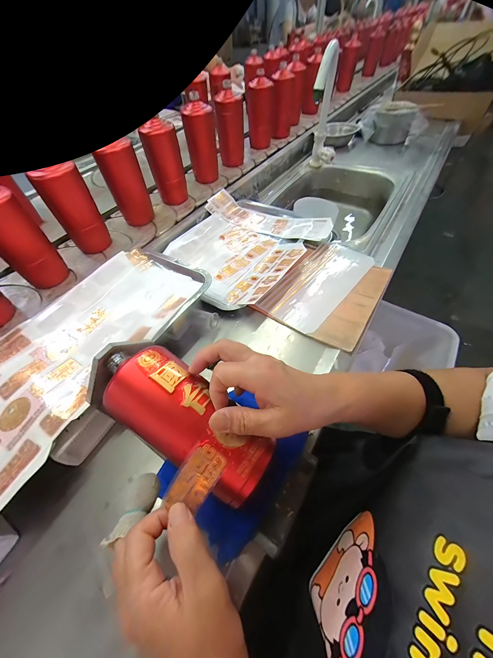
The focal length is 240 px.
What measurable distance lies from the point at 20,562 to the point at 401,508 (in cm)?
40.4

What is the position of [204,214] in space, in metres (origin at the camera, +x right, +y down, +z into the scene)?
(-0.108, -0.292, 0.619)

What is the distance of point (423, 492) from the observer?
19.5 centimetres

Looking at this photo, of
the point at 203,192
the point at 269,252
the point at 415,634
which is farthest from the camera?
the point at 203,192

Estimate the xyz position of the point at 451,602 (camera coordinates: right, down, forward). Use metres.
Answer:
(0.124, 0.165, 0.146)

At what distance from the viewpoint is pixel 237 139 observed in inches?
28.81

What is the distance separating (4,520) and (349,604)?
0.387m

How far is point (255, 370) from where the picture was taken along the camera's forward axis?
21.1 cm

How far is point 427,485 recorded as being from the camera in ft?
0.638

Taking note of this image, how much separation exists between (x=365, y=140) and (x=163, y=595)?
1.189 m

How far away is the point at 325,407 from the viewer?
0.207 m

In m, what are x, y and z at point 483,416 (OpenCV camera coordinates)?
(0.234, 0.086, 0.239)

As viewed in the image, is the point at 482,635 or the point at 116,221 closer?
the point at 482,635

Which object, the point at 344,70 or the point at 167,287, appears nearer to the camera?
the point at 167,287

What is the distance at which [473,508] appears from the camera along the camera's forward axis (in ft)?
0.531

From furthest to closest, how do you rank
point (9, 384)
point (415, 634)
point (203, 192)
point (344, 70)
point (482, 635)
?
point (344, 70) → point (203, 192) → point (9, 384) → point (415, 634) → point (482, 635)

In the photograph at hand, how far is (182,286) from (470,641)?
0.462 m

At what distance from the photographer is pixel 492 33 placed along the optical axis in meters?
0.793

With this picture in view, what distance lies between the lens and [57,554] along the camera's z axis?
10.88 inches

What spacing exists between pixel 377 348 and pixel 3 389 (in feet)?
3.838

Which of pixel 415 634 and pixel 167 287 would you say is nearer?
pixel 415 634

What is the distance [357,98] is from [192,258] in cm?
108.3

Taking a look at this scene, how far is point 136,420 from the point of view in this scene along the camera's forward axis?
0.780 ft
